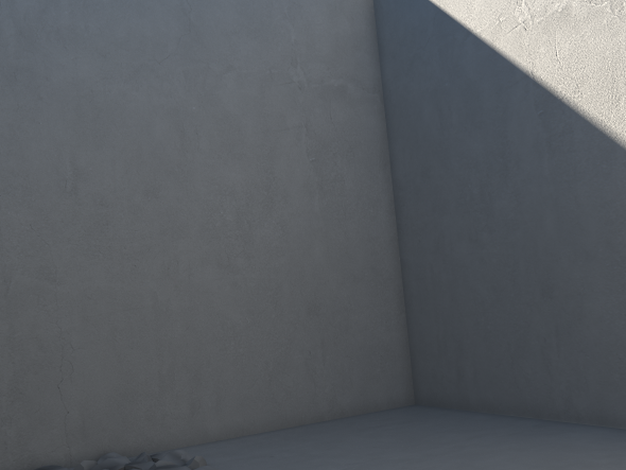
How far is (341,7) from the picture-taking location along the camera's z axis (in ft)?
18.5

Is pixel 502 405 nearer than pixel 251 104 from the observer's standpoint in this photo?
Yes

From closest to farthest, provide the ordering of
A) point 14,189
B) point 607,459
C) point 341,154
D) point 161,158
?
point 607,459
point 14,189
point 161,158
point 341,154

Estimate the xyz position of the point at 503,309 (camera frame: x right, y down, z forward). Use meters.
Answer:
(0.99, 0.39, 4.86)

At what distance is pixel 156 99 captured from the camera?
502 cm

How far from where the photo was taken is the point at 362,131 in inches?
221

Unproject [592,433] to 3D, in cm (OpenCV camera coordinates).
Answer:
(125, 88, 416)

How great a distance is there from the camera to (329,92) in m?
5.54

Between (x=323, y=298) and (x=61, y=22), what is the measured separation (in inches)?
81.2

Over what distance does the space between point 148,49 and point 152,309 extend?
1.39m

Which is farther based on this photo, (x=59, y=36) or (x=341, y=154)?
(x=341, y=154)

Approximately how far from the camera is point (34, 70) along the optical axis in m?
4.73

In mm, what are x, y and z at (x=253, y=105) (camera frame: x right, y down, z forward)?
(-337, -729, 5294)

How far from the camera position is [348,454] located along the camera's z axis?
13.9ft

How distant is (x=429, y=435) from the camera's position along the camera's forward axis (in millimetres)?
4527

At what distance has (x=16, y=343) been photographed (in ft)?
15.0

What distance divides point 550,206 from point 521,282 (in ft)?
1.46

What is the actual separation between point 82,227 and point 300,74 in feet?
5.17

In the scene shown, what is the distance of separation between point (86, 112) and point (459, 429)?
2.48 metres

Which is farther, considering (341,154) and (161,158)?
(341,154)

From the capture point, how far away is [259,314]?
5196 mm

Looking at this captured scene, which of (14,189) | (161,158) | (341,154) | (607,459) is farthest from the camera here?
(341,154)

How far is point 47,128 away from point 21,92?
213 millimetres
